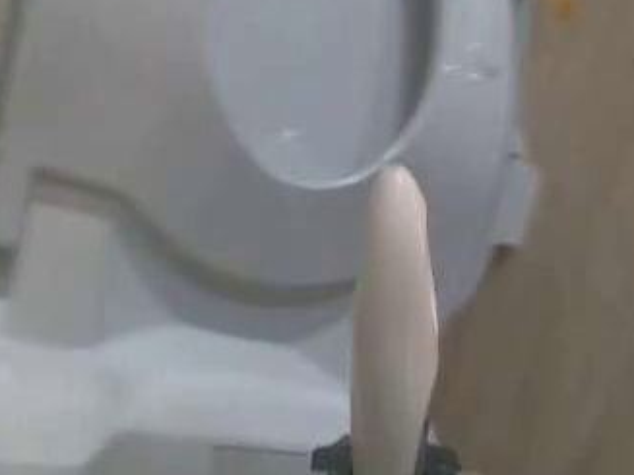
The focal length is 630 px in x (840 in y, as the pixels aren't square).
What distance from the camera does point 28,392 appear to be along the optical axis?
376 millimetres

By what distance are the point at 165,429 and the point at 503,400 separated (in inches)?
24.08

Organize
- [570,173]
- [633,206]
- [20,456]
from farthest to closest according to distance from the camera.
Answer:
[570,173], [633,206], [20,456]

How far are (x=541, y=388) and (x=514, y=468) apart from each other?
3.70 inches

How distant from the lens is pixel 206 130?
438 millimetres

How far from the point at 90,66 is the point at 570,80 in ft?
2.31

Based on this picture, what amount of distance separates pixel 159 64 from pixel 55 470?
0.19m

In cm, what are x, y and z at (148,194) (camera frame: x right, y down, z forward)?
(-11.4, -2.1, 44.2)

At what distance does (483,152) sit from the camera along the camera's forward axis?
0.53m

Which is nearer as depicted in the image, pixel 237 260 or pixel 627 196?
pixel 237 260

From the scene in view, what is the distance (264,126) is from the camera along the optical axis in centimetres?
50.9

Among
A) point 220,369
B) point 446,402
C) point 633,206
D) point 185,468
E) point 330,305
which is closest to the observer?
point 185,468

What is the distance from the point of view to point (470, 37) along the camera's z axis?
1.706 ft

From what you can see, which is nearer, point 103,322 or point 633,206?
point 103,322

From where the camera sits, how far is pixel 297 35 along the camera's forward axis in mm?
523

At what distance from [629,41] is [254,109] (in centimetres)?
57.1

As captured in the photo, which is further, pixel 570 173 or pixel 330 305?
pixel 570 173

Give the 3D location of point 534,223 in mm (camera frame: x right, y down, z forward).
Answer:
(314, -15, 894)

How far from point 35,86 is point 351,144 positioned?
251 millimetres

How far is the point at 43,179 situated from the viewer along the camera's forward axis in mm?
415

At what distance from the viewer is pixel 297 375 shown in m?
0.48

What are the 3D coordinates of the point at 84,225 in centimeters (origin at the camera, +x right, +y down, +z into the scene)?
(-15.3, -0.5, 43.1)

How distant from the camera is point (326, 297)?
515 millimetres
